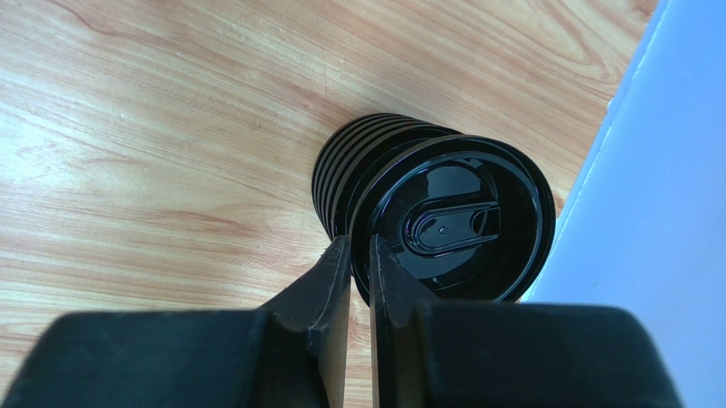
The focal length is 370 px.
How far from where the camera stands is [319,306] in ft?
0.26

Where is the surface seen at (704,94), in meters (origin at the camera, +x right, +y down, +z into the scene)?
(0.291, -0.091, 0.304)

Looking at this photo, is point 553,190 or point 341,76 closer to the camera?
point 341,76

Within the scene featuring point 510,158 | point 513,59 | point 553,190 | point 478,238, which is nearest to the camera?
point 510,158

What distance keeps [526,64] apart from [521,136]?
5.3cm

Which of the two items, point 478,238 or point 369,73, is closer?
point 478,238

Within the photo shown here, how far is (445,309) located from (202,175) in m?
0.21

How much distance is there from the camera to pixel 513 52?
0.860 ft

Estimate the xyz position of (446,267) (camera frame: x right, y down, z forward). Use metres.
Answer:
(0.042, 0.031, 0.175)

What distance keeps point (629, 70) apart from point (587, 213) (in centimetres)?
12.9

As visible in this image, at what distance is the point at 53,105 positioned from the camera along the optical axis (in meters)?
0.18

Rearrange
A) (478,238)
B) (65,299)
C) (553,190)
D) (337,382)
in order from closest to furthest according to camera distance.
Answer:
(337,382)
(478,238)
(65,299)
(553,190)

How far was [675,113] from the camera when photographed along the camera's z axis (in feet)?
1.05

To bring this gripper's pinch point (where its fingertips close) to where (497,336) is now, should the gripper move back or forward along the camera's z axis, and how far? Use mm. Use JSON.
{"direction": "back", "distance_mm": 117}

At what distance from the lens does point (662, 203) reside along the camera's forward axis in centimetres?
31.8

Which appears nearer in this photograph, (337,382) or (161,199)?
(337,382)

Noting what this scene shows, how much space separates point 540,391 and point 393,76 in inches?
9.09

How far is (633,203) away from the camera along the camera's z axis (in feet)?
1.08

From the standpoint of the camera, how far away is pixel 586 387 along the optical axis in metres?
0.03

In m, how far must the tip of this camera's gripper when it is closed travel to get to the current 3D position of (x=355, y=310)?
0.14

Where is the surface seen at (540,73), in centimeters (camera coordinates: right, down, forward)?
(13.7, -9.7, 27.4)

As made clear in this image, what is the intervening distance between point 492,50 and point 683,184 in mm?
210

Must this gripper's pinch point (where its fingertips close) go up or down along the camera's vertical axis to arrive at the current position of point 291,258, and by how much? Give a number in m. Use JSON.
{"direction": "down", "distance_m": 0.021}

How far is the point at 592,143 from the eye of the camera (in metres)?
0.31

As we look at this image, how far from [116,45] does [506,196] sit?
0.682ft

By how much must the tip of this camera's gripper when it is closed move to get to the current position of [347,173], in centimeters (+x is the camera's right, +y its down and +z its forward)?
(-0.4, -3.0, 1.6)

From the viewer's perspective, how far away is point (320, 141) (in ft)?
0.77
